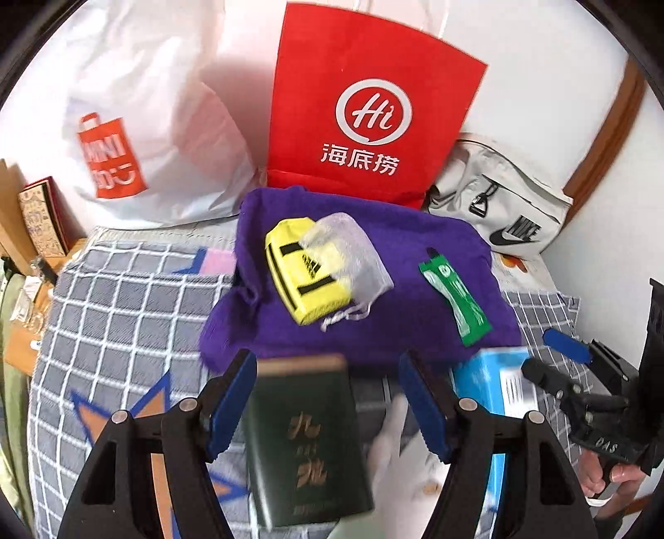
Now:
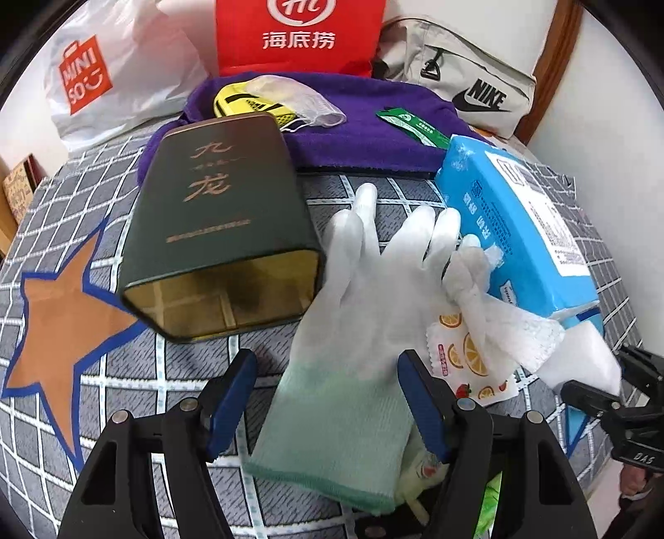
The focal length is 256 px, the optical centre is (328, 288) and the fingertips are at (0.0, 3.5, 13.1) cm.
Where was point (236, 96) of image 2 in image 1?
[292, 246]
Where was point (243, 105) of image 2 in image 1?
[299, 263]
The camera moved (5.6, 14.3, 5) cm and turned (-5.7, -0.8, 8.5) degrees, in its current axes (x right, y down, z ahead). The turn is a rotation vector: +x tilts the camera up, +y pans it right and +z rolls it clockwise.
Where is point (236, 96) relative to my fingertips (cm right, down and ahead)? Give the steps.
In image 1: (292, 246)
Lens distortion: too large to triangulate
Estimated depth ~ 20.1 cm
Right of the camera ~ -9.7 cm
Down from the camera ~ -20.4 cm
From the fingertips = (right, down, depth) - fingertips = (-9.7, -20.4, 20.1) - (0.0, 3.5, 13.1) = (-9.7, -23.9, 7.0) cm
Between the fingers? no
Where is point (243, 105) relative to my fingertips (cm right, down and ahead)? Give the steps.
In image 1: (299, 263)
Lens distortion: too large to triangulate
Estimated depth ~ 19.9 cm
Right of the camera ~ -8.5 cm
Down from the camera ~ -18.4 cm
From the fingertips = (right, down, depth) - fingertips = (-8.5, -18.4, 19.9) - (0.0, 3.5, 13.1) = (-8.5, -21.9, 6.8) cm
Between the fingers? no
